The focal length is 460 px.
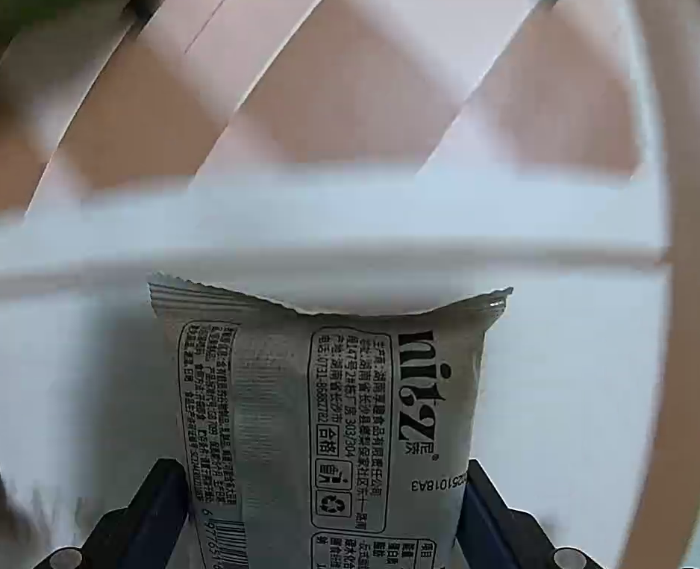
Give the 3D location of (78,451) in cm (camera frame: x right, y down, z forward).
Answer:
(-9.4, 5.5, 13.2)

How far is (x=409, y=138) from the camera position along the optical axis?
12.3 cm

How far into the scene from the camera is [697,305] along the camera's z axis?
0.405 feet

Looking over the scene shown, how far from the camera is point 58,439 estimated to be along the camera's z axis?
0.432 feet

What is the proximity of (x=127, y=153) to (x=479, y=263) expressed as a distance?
10.9 centimetres

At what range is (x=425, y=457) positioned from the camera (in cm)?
8.8

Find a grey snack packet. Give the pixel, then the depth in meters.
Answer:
(319, 437), 0.089 meters

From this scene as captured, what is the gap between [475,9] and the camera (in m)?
0.118

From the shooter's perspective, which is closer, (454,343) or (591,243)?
(454,343)

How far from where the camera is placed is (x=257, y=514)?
9.2 cm

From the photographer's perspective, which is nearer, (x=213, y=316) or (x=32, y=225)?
(x=213, y=316)

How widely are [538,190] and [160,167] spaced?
10.9cm

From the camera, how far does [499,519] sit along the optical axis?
81mm

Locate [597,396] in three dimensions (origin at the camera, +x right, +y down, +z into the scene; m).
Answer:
(0.078, 0.032, 0.127)

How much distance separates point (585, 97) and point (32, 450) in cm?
22.2

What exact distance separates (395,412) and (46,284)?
11.9cm

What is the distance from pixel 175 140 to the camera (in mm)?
125

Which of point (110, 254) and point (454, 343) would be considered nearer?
point (454, 343)
